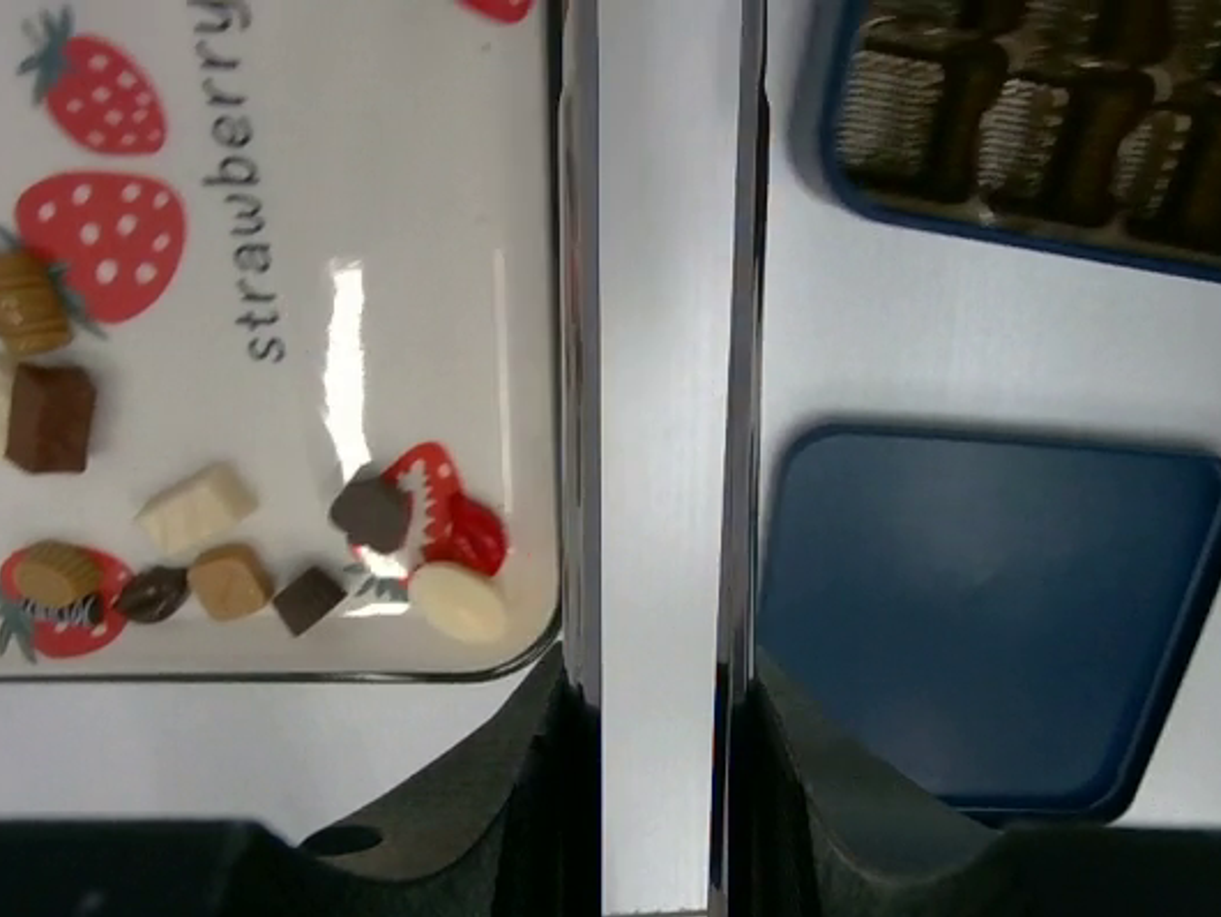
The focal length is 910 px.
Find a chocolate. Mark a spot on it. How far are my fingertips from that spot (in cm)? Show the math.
Where the fingertips would meet: at (656, 669), depth ≈ 14.9 cm
Chocolate: at (54, 402), depth ≈ 29.1 cm
Ahead = object depth - fingertip depth = 29.1 - 14.9 = 14.2 cm
Right of the fingertips ≈ -19.9 cm
Down from the fingertips ≈ -6.9 cm
Distance = √(ahead² + right² + down²) = √(14.2² + (-19.9)² + (-6.9)²) = 25.4 cm
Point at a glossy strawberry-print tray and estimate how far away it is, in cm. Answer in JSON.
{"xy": [284, 201], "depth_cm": 28.6}
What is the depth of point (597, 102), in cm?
28.1
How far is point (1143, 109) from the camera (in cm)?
27.8
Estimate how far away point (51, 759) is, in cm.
37.6
